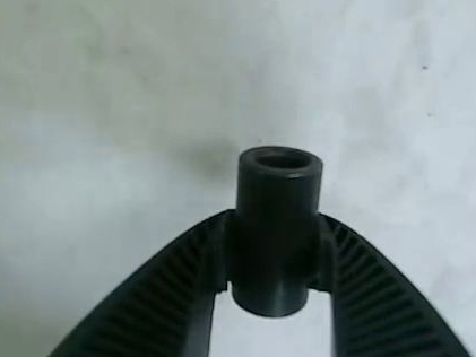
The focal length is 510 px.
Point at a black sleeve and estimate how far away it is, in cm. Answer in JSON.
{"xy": [278, 220], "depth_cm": 11.4}
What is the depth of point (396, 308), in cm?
9.7
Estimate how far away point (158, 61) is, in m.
0.13
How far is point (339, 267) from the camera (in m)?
0.11
